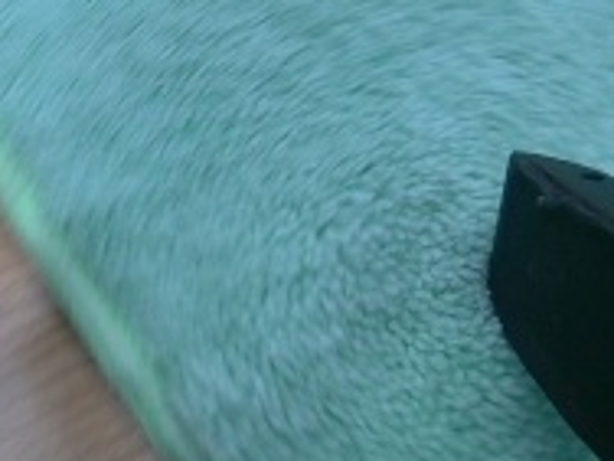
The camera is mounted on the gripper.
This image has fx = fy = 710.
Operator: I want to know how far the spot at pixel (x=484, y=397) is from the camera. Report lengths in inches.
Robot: 3.7 in.
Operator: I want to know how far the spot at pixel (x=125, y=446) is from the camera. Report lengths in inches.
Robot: 4.1 in.
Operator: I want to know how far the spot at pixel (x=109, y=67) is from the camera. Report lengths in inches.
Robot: 4.3 in.
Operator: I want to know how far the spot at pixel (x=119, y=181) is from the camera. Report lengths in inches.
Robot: 4.0 in.
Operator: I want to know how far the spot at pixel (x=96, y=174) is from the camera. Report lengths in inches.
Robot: 4.1 in.
